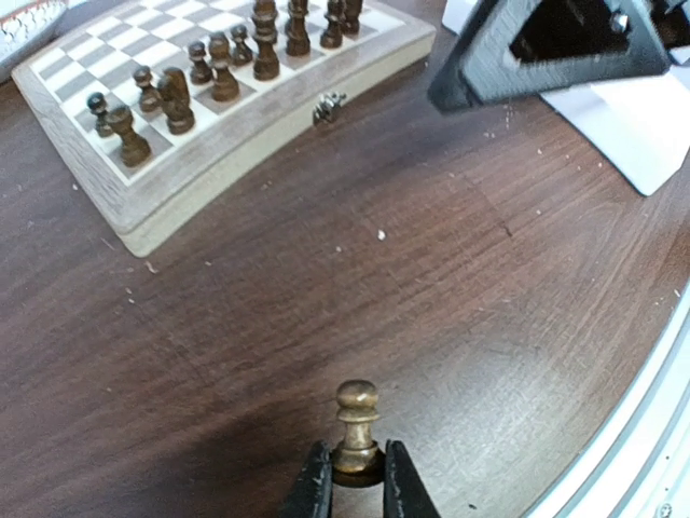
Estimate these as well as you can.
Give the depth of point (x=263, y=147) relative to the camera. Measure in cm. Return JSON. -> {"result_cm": 19.4}
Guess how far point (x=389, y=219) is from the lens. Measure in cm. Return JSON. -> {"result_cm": 19.2}
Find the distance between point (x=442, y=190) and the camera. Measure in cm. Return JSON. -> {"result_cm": 20.6}
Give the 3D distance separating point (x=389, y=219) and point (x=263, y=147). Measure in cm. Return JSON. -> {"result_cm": 8.3}
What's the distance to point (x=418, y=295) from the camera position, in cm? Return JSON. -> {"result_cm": 17.4}
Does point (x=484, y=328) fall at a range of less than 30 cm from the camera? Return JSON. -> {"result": true}
